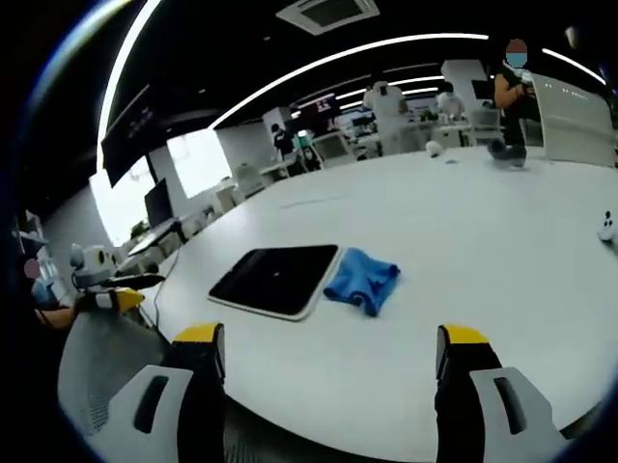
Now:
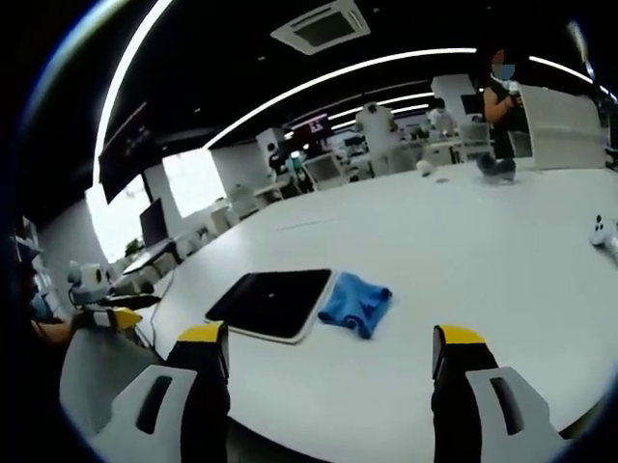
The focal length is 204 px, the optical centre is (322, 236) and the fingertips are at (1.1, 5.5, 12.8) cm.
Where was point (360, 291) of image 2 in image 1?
[368, 268]
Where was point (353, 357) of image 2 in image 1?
[359, 336]
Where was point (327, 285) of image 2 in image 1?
[333, 262]
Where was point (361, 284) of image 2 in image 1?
[369, 260]
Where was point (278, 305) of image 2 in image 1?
[283, 281]
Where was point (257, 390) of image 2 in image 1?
[258, 370]
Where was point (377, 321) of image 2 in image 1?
[384, 298]
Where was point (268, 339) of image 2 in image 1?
[272, 315]
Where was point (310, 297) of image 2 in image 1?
[315, 274]
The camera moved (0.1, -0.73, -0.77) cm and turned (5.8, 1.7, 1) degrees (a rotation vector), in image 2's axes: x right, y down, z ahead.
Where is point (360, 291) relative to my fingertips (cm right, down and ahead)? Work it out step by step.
Match in image 1: (368, 268)
Lens distortion: small
With the camera's turn undone = (368, 268) rotated by (-5.8, -1.7, -1) degrees = (363, 289)
Parallax in x = 363 - 360 = 3 px, too small to triangulate
Estimated depth ≈ 26.1 cm
Right of the camera ≈ 5.1 cm
Down from the camera ≈ 7.4 cm
Offset = (right, down, depth) - fingertips = (5.1, 7.4, 26.1) - (1.1, 5.5, 12.8) = (4.0, 1.9, 13.3) cm
Is that point where the fingertips would close? no
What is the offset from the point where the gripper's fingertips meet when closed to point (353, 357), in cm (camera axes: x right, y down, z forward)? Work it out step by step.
Match in image 1: (359, 336)
Lens distortion: too large to triangulate
Estimated depth ≈ 18.7 cm
Right of the camera ≈ 3.3 cm
Down from the camera ≈ 12.8 cm
Offset = (right, down, depth) - fingertips = (3.3, 12.8, 18.7) - (1.1, 5.5, 12.8) = (2.2, 7.3, 5.9) cm
Is that point where the fingertips would close? no
